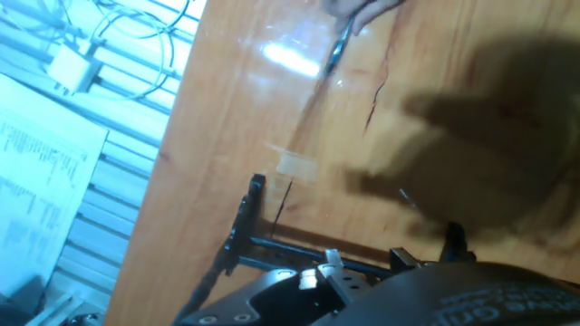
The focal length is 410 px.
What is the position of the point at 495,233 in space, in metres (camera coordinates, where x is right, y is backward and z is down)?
(0.236, -0.488, 0.081)

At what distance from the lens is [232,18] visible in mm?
465

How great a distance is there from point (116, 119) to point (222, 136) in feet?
0.445

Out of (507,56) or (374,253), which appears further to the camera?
(374,253)

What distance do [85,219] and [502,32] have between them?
0.554 m

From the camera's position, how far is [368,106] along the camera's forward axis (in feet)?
1.546

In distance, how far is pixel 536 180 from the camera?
18.49 inches

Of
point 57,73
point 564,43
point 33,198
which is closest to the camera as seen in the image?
point 564,43

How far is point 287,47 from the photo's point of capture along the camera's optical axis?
46.6cm

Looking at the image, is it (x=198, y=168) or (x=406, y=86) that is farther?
(x=198, y=168)

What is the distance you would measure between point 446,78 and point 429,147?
79 mm

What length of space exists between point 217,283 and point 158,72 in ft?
0.917

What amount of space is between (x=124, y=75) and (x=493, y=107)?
430mm

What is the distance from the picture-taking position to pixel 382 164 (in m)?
0.484

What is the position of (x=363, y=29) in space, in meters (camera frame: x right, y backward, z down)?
(0.075, -0.454, -0.150)

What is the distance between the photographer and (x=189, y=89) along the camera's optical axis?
0.488 meters

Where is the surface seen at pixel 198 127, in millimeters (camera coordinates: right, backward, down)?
(-118, -497, -46)

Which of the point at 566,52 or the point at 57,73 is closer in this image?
the point at 566,52

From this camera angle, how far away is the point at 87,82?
0.492 metres

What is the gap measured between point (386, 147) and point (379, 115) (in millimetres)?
38

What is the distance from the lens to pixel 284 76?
1.554ft

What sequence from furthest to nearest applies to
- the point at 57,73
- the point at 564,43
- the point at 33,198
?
the point at 33,198 → the point at 57,73 → the point at 564,43

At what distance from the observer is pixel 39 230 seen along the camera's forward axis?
55.5cm
